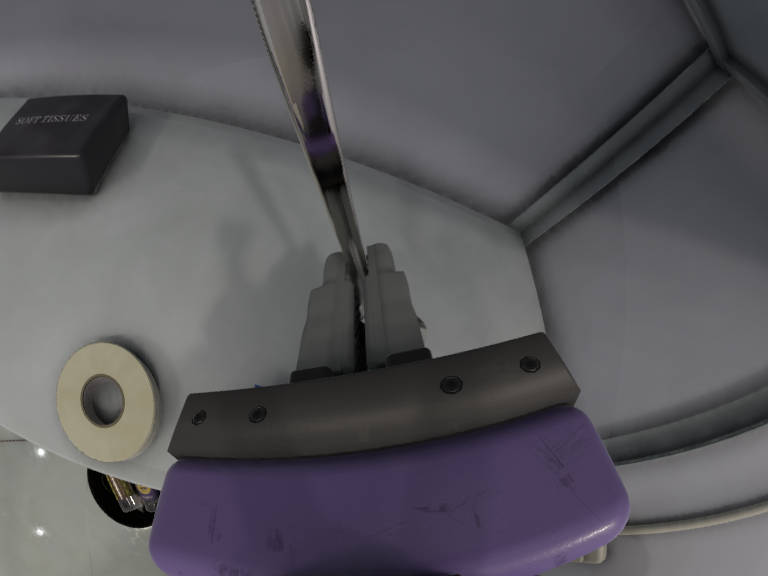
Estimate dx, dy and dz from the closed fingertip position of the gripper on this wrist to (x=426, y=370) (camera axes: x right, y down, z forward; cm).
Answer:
(2.0, 2.6, -8.8)

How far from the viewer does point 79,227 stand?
0.188 meters

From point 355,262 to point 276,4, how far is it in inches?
4.09

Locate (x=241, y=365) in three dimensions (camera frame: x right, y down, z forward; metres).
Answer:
(-0.113, 0.062, 0.222)

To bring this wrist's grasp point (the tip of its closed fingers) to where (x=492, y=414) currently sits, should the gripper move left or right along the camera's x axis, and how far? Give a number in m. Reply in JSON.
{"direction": "right", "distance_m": 0.031}

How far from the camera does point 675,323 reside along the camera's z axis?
0.253 metres

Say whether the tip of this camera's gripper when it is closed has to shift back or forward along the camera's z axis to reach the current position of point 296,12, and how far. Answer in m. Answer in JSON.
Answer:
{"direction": "back", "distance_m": 0.090}

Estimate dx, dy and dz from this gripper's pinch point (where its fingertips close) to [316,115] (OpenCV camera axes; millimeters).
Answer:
(-11, -48, -65)

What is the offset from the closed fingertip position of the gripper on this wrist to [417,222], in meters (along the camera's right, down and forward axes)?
(0.054, -0.077, 0.239)

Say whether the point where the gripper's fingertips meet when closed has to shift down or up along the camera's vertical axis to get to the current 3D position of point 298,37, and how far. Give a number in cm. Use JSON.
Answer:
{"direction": "up", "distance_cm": 6.7}

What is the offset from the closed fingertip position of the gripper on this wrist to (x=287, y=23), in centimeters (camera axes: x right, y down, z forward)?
(-1.8, -7.1, -8.8)

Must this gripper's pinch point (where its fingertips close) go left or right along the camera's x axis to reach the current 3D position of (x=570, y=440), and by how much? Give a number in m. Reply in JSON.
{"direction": "right", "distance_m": 0.043}

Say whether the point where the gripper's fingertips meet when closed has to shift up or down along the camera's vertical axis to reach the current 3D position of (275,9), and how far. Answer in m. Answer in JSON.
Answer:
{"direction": "up", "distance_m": 0.074}

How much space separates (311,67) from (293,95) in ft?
0.035

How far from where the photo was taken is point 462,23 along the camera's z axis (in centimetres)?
24.0

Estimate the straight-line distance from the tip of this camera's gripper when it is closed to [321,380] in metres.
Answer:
0.090

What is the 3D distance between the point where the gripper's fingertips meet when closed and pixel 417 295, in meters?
0.190

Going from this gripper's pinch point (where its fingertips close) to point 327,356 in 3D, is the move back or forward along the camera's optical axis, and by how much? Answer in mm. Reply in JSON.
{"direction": "back", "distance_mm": 66}

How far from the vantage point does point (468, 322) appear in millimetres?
354
